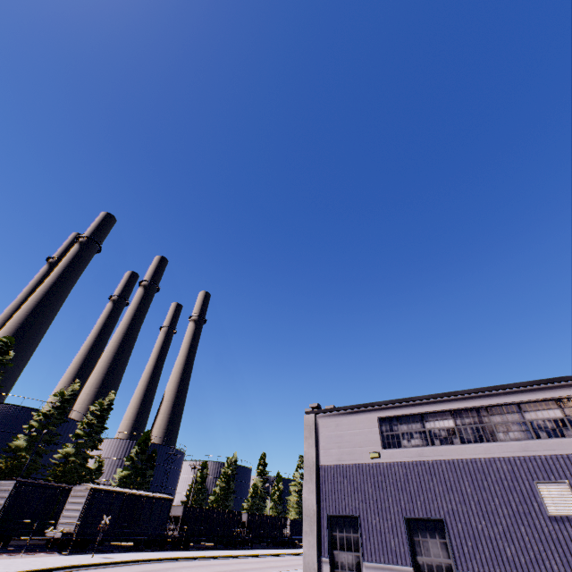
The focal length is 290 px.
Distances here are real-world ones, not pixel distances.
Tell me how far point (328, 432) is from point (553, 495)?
9.03 m

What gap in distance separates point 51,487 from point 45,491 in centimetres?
52

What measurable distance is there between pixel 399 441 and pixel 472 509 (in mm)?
3388

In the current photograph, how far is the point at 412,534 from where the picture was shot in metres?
11.6

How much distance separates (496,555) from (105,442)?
59789 mm

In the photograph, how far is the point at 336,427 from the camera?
15.5m

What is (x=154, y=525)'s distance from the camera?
3262 centimetres

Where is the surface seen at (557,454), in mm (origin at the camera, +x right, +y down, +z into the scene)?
(10136, 6296, 10688)

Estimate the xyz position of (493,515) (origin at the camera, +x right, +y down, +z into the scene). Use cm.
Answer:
(773, 853, 1064)

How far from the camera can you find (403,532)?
11.7m

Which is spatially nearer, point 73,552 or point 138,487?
point 73,552

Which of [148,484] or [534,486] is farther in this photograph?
[148,484]

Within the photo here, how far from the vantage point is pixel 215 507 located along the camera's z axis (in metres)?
54.7

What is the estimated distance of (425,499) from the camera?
11.9 m

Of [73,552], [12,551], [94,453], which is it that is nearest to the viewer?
[12,551]

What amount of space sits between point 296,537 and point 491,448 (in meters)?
58.0

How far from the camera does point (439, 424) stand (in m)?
13.3

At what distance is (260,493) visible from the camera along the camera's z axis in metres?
73.8

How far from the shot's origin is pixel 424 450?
12.9 m

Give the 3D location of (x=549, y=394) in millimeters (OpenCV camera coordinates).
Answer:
(10828, 4467, 11766)

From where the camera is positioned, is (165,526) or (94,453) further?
(94,453)

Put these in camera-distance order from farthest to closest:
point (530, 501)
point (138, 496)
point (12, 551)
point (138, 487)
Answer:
point (138, 487) > point (138, 496) > point (12, 551) > point (530, 501)

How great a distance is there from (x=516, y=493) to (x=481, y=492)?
1.13m
